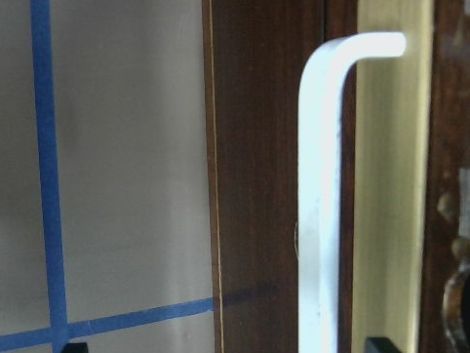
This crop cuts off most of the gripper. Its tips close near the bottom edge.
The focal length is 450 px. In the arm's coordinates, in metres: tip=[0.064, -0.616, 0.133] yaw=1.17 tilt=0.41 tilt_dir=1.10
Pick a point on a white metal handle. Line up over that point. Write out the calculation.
White metal handle: pixel (320, 96)
Going straight down, the gripper lands at: (121, 251)
Offset right in the picture: about 0.023 m
Offset up in the picture: about 0.088 m
Picture right, in the arm's axes = (cos(yaw), sin(yaw)) = (cos(1.17), sin(1.17)) = (0.390, 0.921)
Picture up, in the arm's axes = (-sin(yaw), cos(yaw)) = (-0.921, 0.390)
Move = offset right * picture right + offset up * picture up = 0.023 * (0.390, 0.921) + 0.088 * (-0.921, 0.390) = (-0.072, 0.056) m
Goal = tip + move = (0.064, -0.616) + (-0.072, 0.056) = (-0.008, -0.560) m
Length of the move = sqrt((-0.072)^2 + 0.056^2) = 0.091 m
Lined up before the move (within 0.02 m)? 0.091 >= 0.02, so no
